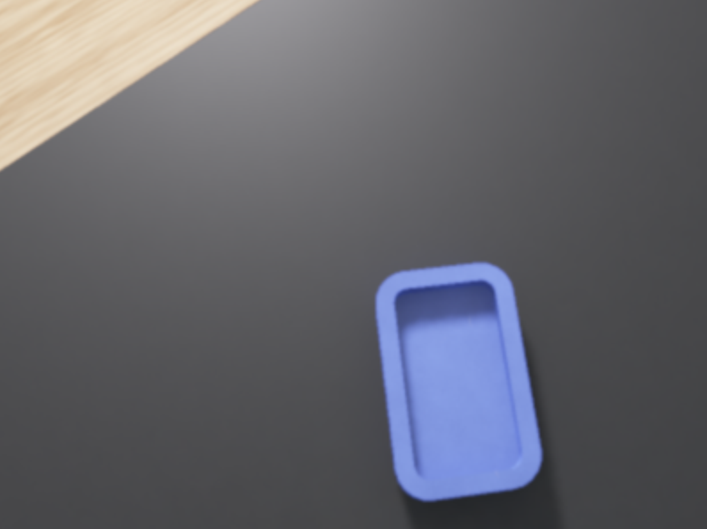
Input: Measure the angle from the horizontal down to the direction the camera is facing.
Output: 73°.
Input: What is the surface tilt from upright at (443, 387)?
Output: 90°.
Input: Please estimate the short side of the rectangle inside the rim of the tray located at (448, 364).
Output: 0.044 metres.
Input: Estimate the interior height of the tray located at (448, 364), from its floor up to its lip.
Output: 0.009 metres.
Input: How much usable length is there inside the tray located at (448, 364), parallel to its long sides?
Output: 0.080 metres.
